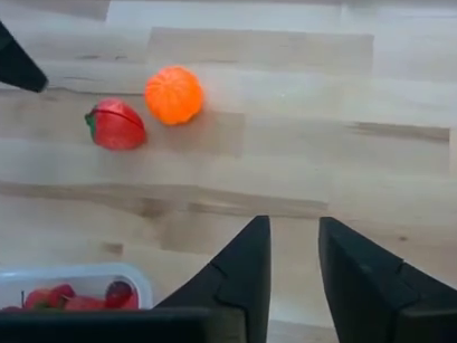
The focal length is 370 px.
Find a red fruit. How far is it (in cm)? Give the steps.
Location: (112, 120)
Edges: (96, 106), (134, 147)
Apparent size = sqrt((134 - 96)^2 + (147 - 106)^2) = 56 px
Physical size: about 4.7 cm
Depth = focal length * physical size / apparent size = 370 * 4.7 / 56 = 31.1 cm
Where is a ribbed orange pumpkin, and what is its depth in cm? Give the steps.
Location: (174, 92)
Edges: (154, 75), (195, 115)
Apparent size = sqrt((195 - 154)^2 + (115 - 75)^2) = 57 px
Physical size: about 4.9 cm
Depth = focal length * physical size / apparent size = 370 * 4.9 / 57 = 31.8 cm
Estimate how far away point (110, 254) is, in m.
0.33
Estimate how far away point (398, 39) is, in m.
0.34
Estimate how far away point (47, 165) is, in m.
0.35
